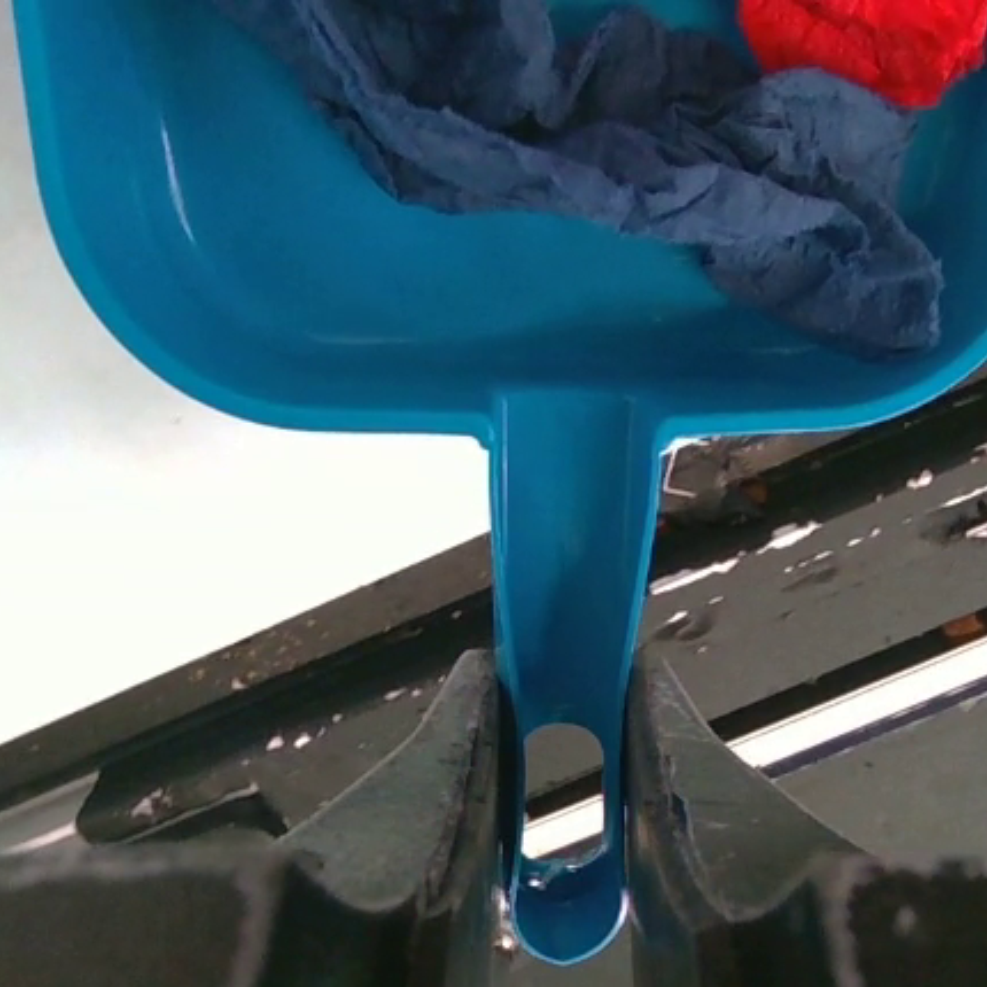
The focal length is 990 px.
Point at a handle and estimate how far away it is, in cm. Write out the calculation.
Location: (572, 457)
Edges: (576, 393), (576, 960)
Apparent size = 960 − 393 = 567 px
Physical size ≈ 7.2 cm
Distance = focal length × physical size ÷ apparent size = 990 × 7.2 ÷ 567 = 12.6 cm
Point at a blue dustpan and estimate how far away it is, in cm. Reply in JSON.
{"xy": [343, 311], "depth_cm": 12.6}
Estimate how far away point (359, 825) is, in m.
0.08
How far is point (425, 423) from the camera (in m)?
0.11
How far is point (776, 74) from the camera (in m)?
0.12
